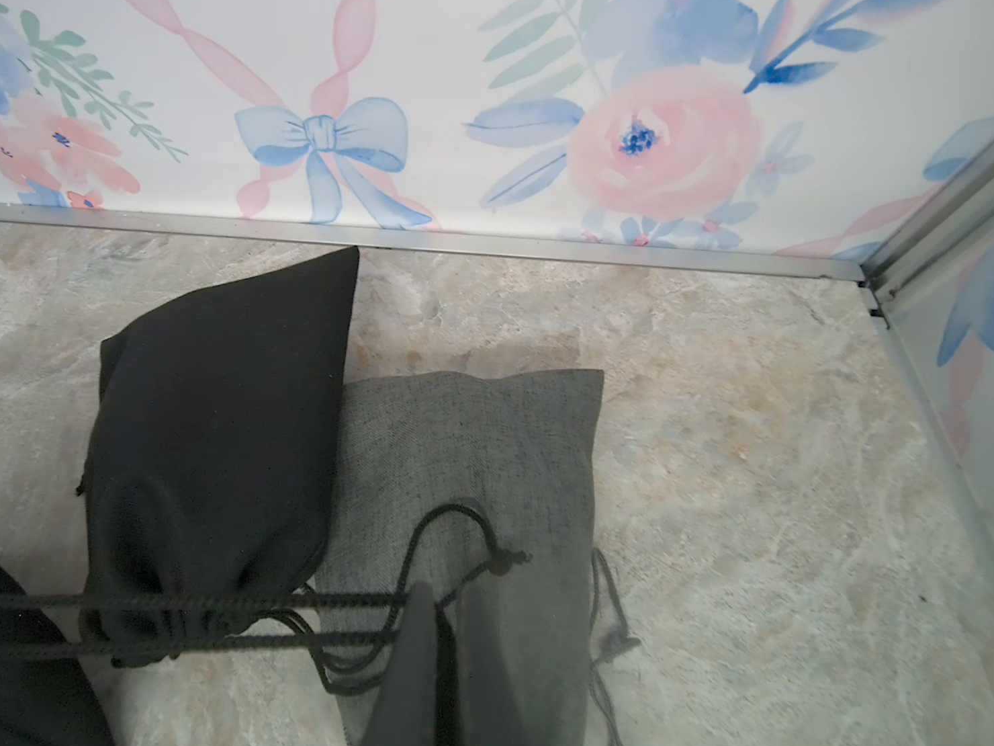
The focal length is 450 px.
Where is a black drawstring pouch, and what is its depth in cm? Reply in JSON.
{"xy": [214, 433], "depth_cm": 24.0}
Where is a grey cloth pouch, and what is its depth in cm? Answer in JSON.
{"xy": [442, 437], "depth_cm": 25.7}
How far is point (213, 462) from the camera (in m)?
0.231
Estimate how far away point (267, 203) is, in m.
0.396
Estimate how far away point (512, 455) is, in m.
0.250
